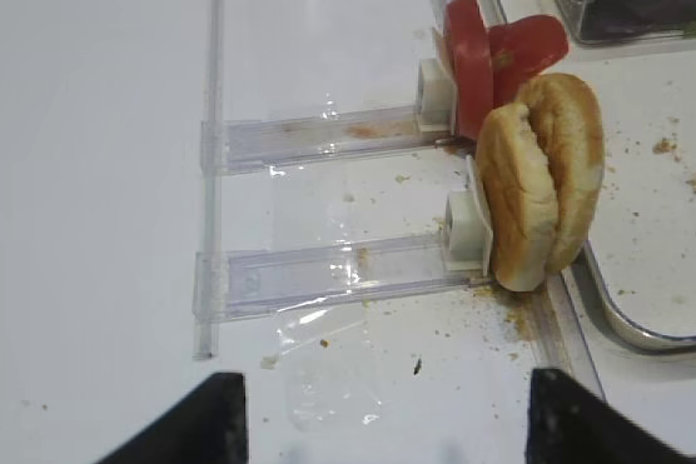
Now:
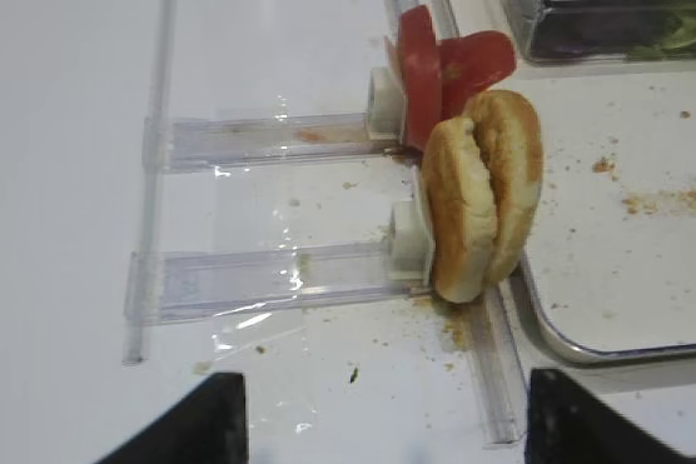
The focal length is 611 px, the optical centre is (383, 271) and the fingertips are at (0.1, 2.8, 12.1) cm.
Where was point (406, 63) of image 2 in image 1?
[455, 52]
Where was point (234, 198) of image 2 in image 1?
[290, 196]
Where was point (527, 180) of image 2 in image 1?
[588, 164]
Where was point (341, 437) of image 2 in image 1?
[407, 428]
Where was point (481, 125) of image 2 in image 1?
[536, 110]
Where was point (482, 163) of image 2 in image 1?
[539, 148]
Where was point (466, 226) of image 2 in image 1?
[525, 214]
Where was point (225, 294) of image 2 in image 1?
[287, 290]
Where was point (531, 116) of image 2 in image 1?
[589, 97]
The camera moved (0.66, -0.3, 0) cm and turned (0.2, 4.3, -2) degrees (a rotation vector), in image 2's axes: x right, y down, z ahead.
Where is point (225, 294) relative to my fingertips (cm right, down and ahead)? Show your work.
In image 1: (287, 290)
Lens distortion: small, but the shift is too small to rely on once the turn is undone
Depth ≈ 32.0 cm
Right of the camera = (x - centre x) · depth / focal length = (225 - 383) · 32.0 / 611 = -8.3 cm
Down from the camera = (y - centre y) · depth / focal length = (294 - 271) · 32.0 / 611 = 1.2 cm
Offset = (right, down, depth) - fingertips = (-8.3, 1.2, 32.0) - (0.1, 2.8, 12.1) = (-8.4, -1.6, 19.9) cm
Between the fingers? no
